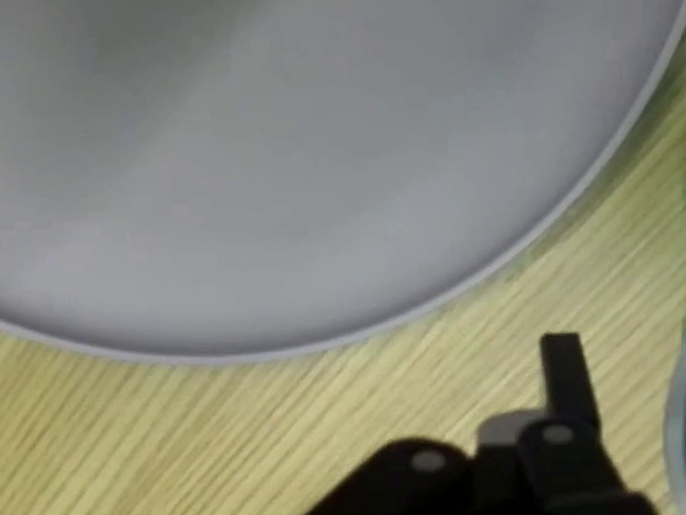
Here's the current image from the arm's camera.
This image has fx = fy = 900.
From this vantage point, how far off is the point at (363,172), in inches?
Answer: In this image, the depth of the point at (363,172) is roughly 9.7 in.
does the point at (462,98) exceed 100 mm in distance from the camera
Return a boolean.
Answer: True
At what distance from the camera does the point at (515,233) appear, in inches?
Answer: The range from the camera to the point at (515,233) is 9.5 in.
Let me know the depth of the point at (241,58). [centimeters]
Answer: Seen from the camera, the point at (241,58) lies at a depth of 24.2 cm.
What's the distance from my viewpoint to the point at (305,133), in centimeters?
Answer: Looking through the camera, the point at (305,133) is about 24.5 cm away.
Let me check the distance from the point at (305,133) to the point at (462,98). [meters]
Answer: As the crow flies, the point at (305,133) to the point at (462,98) is 0.043 m.
